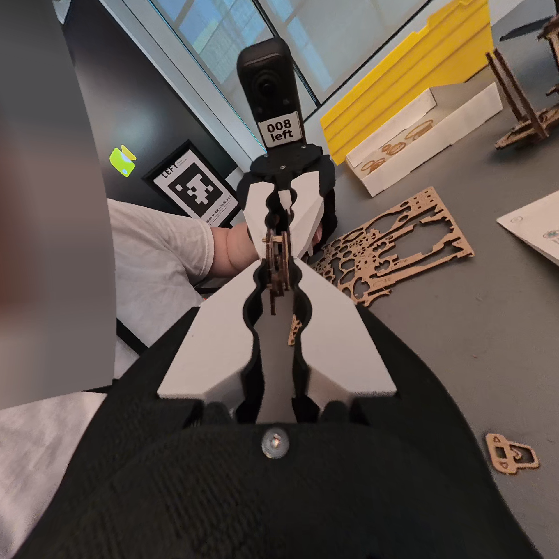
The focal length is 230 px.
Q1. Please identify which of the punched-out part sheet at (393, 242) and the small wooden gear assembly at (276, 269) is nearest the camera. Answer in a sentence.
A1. Between the small wooden gear assembly at (276, 269) and the punched-out part sheet at (393, 242), the nearer to the camera turns out to be the small wooden gear assembly.

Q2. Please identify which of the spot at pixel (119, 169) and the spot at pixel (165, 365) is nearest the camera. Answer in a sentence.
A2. Between the spot at pixel (165, 365) and the spot at pixel (119, 169), the nearer to the camera turns out to be the spot at pixel (165, 365).

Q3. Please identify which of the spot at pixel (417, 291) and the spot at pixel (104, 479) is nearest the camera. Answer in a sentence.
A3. Between the spot at pixel (104, 479) and the spot at pixel (417, 291), the nearer to the camera turns out to be the spot at pixel (104, 479).

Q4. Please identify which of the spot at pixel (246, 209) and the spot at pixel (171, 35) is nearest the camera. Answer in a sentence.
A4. Between the spot at pixel (171, 35) and the spot at pixel (246, 209), the nearer to the camera turns out to be the spot at pixel (246, 209).

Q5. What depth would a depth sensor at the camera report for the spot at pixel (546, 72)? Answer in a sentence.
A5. From the look of it, the spot at pixel (546, 72) is 271 mm from the camera.

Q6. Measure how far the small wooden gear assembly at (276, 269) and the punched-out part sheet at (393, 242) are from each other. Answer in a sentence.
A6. distance from the small wooden gear assembly at (276, 269) to the punched-out part sheet at (393, 242) is roughly 172 mm

